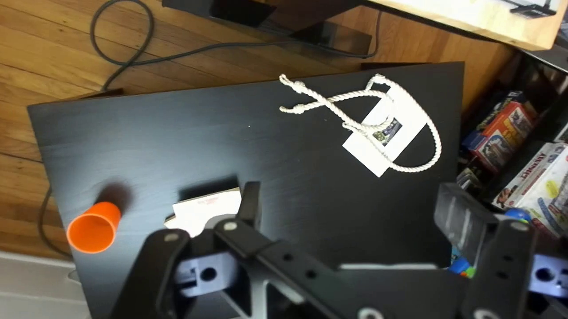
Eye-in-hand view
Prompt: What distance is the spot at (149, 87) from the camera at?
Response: 106 cm

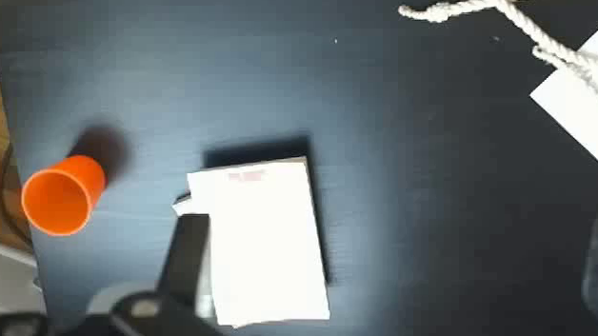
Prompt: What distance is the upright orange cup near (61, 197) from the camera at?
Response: 81 cm

